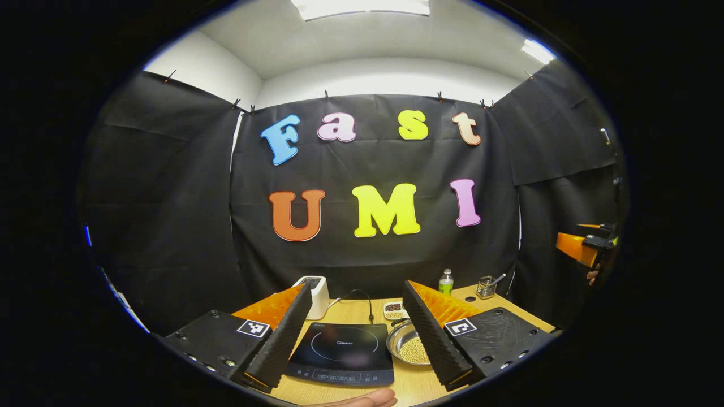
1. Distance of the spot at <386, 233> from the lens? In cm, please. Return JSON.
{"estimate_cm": 91.4}
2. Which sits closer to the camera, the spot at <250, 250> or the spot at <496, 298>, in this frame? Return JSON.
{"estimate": "spot at <496, 298>"}
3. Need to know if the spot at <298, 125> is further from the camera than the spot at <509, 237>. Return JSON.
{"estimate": true}
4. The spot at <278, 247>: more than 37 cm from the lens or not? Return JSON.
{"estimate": true}
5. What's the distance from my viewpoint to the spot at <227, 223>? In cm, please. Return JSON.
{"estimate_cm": 81.4}
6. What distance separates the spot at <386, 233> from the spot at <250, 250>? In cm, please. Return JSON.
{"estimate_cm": 79.2}
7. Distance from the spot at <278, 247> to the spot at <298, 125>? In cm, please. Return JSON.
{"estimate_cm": 85.5}
